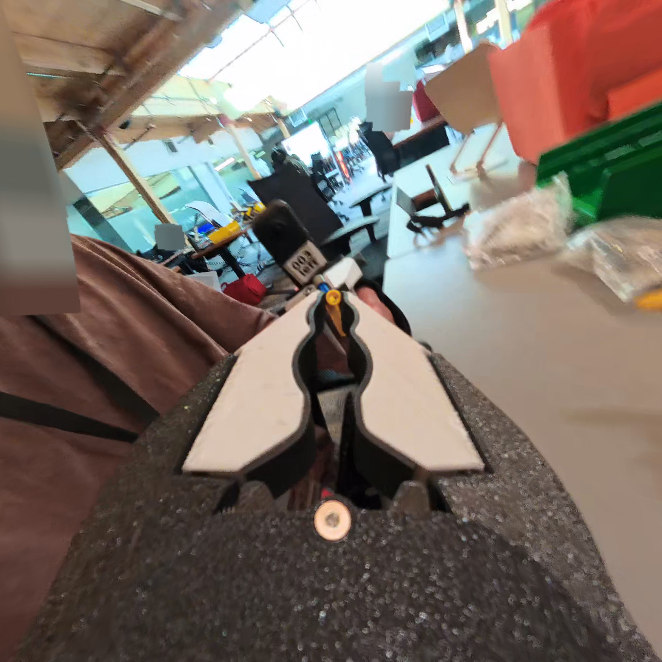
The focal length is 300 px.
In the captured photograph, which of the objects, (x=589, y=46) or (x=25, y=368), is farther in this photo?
(x=589, y=46)

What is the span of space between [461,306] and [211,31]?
5.590 m

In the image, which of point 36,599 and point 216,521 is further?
point 36,599

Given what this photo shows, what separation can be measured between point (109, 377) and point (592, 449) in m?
0.432

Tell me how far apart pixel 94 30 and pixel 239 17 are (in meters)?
1.804

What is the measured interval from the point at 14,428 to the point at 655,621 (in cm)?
44.1

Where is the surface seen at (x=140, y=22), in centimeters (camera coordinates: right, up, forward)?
(-251.9, 411.7, 403.1)

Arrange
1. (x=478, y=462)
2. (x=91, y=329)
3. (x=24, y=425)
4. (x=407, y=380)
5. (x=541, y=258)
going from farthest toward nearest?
(x=541, y=258) > (x=91, y=329) > (x=24, y=425) > (x=407, y=380) > (x=478, y=462)

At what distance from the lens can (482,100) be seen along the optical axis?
0.926m

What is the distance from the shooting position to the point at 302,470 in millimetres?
76

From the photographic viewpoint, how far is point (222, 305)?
45.4 cm

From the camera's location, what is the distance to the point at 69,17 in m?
3.463

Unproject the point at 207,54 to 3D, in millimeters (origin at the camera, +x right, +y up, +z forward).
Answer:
(-1946, 4415, 4803)

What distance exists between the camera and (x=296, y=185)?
141.2 cm

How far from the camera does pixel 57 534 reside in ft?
0.764

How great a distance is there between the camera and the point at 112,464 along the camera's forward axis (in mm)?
280

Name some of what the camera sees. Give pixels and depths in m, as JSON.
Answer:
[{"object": "grey table", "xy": [523, 375], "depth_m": 0.317}]

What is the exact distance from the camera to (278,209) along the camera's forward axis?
0.960 ft
